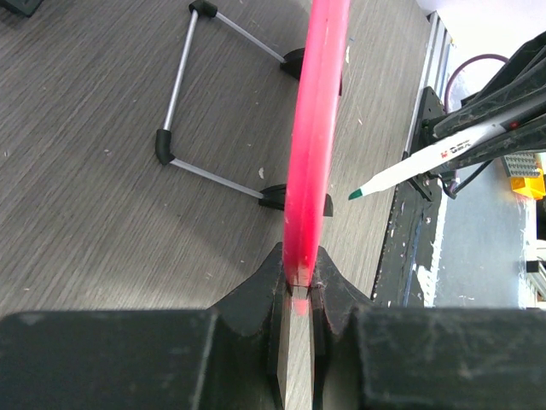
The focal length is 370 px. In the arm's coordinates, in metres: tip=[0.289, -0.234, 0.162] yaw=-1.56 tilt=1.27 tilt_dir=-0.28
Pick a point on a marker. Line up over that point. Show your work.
Marker: pixel (454, 145)
Where the gripper would land: (155, 277)
Gap right in the image ≈ 0.055 m
Gap up in the image ≈ 0.048 m
Image right, in the arm's axes = (cos(yaw), sin(yaw)) = (cos(-1.56), sin(-1.56)) = (0.011, -1.000)
Image up, in the arm's axes = (-sin(yaw), cos(yaw)) = (1.000, 0.011)
Move = gap right * image right + gap up * image up = 0.055 * (0.011, -1.000) + 0.048 * (1.000, 0.011) = (0.049, -0.054) m
Goal = tip + move = (0.289, -0.234) + (0.049, -0.054) = (0.338, -0.288) m
Distance to move = sqrt(0.049^2 + (-0.054)^2) = 0.073 m
Lined up already (within 0.02 m)? 0.073 >= 0.02, so no
